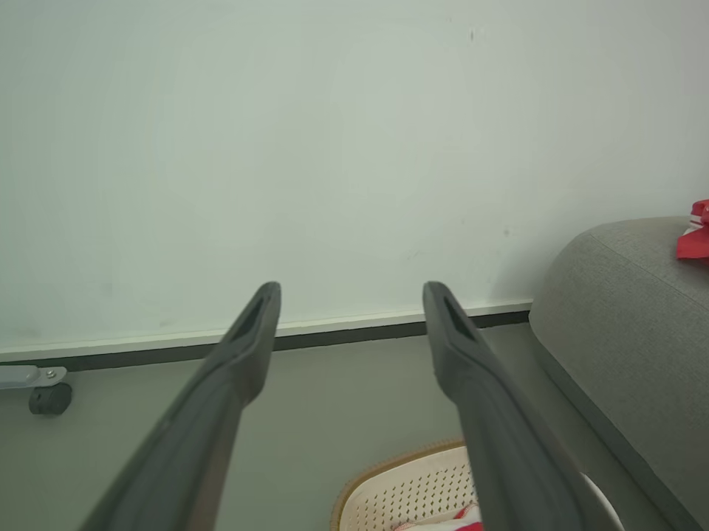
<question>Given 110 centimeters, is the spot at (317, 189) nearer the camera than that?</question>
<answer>Yes.</answer>
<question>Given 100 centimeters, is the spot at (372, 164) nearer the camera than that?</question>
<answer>Yes.</answer>
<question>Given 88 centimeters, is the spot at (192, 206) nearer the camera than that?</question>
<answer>Yes.</answer>
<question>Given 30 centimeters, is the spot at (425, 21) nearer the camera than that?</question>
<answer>No.</answer>
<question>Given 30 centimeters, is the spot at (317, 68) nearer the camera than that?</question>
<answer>No.</answer>
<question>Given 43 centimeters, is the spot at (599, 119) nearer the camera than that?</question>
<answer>No.</answer>
